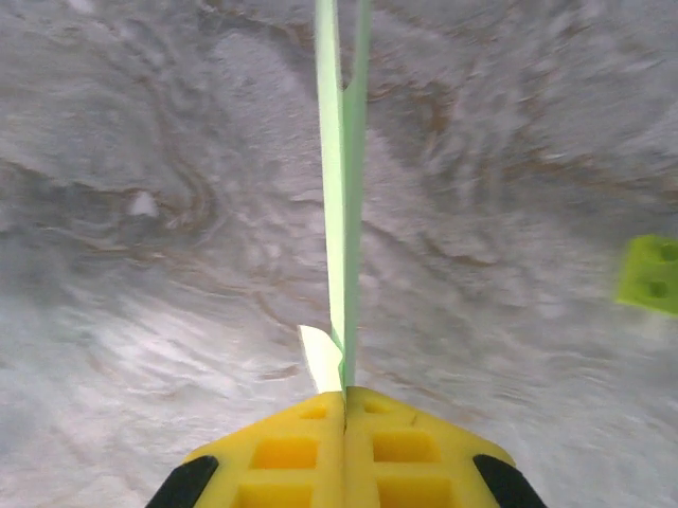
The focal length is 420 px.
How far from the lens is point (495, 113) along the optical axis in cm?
22.1

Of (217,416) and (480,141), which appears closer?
(480,141)

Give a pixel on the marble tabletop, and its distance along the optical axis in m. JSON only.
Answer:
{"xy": [127, 265], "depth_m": 0.280}

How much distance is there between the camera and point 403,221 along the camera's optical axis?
23.0cm

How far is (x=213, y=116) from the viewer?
0.272m

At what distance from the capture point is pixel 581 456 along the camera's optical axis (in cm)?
19.4

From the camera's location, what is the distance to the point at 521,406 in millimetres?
204

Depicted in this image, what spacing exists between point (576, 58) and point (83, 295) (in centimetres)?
33.9

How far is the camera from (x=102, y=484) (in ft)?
0.880

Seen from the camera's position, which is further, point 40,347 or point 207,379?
point 40,347

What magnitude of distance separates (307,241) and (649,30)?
206 millimetres

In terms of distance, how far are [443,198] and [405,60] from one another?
0.085m

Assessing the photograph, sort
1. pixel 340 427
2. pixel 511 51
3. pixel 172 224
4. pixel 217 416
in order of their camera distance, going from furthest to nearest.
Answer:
pixel 172 224 > pixel 217 416 > pixel 511 51 > pixel 340 427

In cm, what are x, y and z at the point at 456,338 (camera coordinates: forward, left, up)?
(21.6, -6.0, -4.4)

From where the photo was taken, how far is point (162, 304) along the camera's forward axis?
0.269 metres

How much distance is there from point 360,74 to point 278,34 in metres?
0.067

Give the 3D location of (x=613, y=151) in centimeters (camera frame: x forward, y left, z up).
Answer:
(20.3, -13.6, 5.1)

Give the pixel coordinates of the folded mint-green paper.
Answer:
[342, 192]

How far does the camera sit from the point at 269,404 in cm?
24.1
